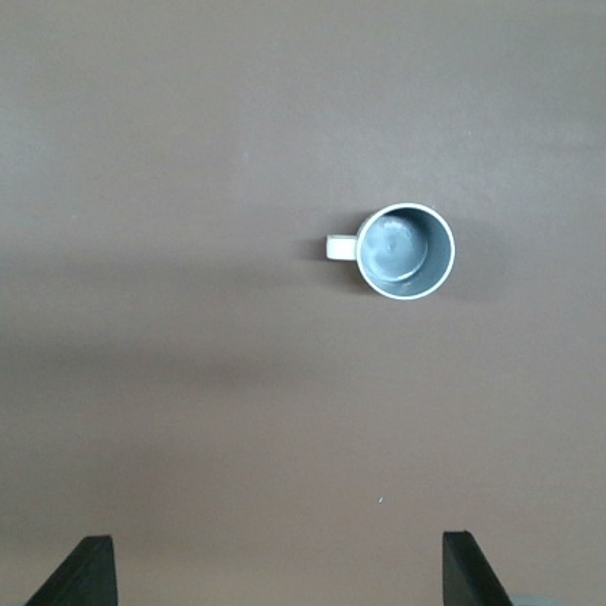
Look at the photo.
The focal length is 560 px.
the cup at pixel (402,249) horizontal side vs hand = Right
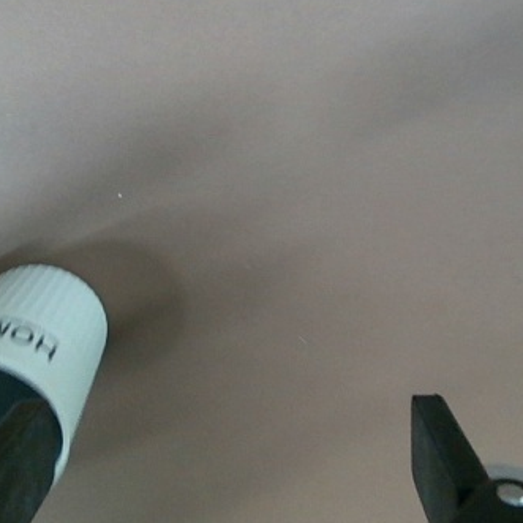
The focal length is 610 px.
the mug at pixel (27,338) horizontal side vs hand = Left
